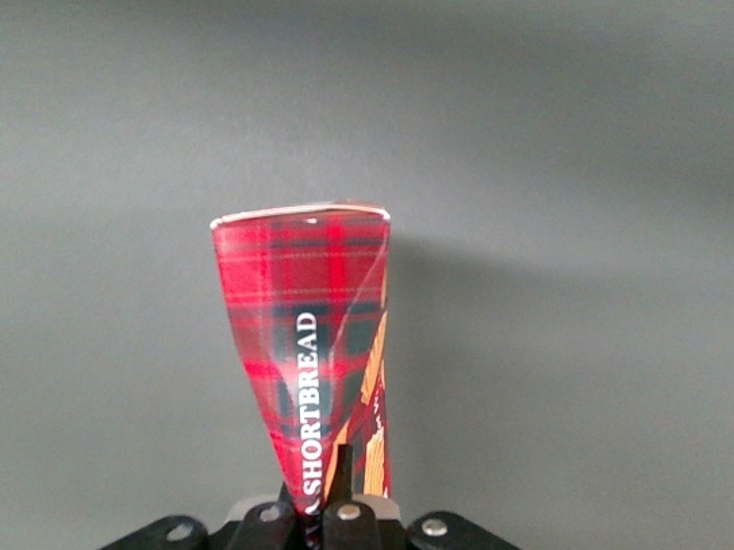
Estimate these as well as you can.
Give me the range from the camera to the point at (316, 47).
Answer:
Somewhere near 34.1 cm.
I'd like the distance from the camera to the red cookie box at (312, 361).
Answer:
It's about 12.2 cm away.
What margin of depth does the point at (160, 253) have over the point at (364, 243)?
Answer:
23.3 cm behind.
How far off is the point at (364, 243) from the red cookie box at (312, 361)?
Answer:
3.1 cm
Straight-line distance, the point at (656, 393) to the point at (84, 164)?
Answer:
About 43.2 cm, straight-line.
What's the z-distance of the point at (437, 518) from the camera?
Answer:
That's 10.8 cm.
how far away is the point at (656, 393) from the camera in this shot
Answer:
Looks like 38.0 cm.
